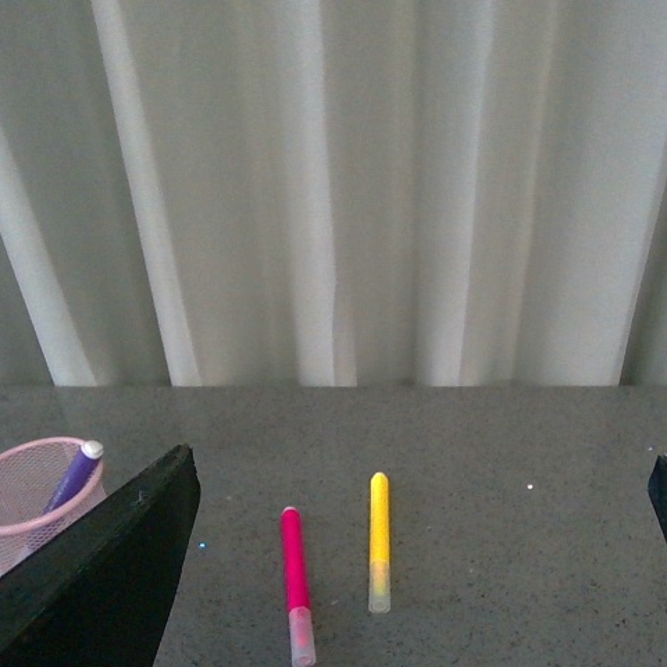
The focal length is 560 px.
Find the offset of the pink pen from the fingertip point, expressed in the gripper frame. In millimetres, please. -> It's 73 mm left, 282 mm down and 238 mm forward.
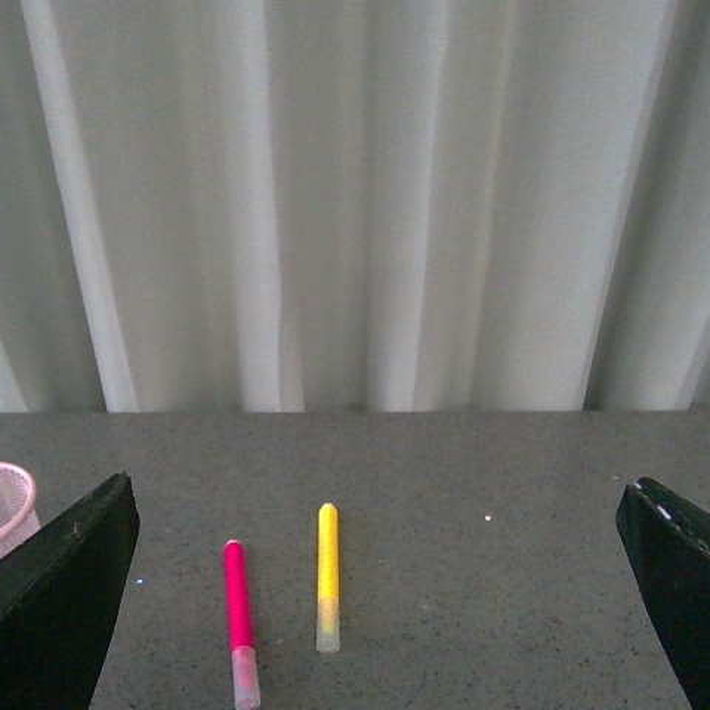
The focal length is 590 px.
Find the offset of the pink pen from the fingertip point, expressed in the gripper frame. In millimetres, please. -> It's 70 mm left, 281 mm down and 217 mm forward.
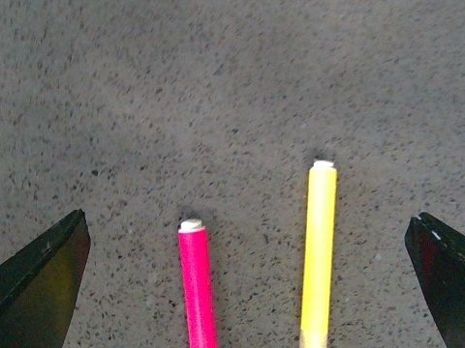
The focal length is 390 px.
Find the offset of the pink pen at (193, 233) from the fingertip point, expressed in the gripper frame. In millimetres, please. -> It's 17 mm left, 75 mm down and 74 mm forward.
